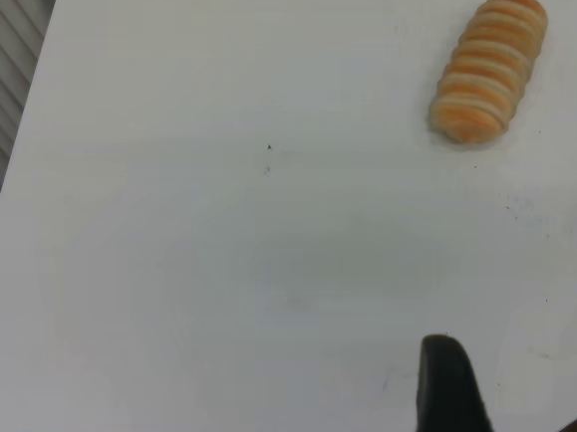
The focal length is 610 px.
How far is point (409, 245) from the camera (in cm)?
44.0
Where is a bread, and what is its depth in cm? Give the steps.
Position in the image: (487, 69)
Edge pixels: (453, 51), (526, 83)
Apparent size = sqrt((526 - 453)^2 + (83 - 51)^2) = 80 px
Physical size ≈ 6.0 cm
Distance from the camera = focal length * physical size / apparent size = 610 * 6.0 / 80 = 45.8 cm
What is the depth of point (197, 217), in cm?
46.3
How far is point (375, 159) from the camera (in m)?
0.48
